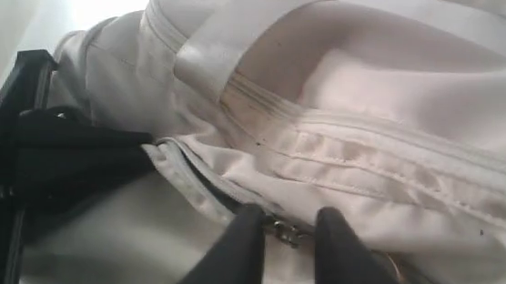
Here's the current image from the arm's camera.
The distance between the lens and the bag near <288, 98> is 263 mm.
